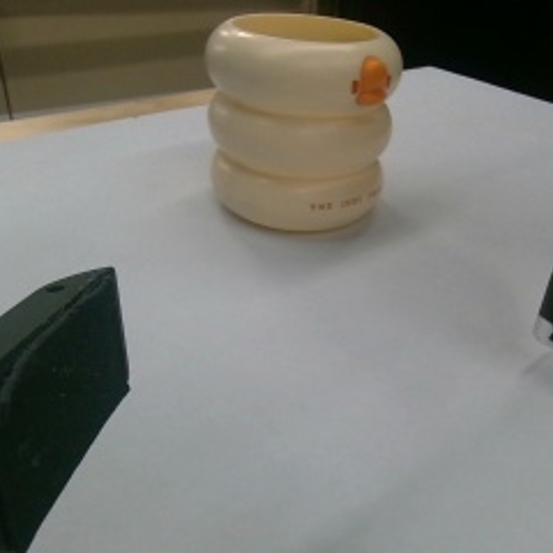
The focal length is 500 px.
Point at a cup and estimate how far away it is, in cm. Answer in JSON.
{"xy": [302, 67], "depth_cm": 22.5}
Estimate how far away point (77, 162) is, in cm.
33.1
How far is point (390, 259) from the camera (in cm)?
26.4
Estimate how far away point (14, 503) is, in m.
0.058
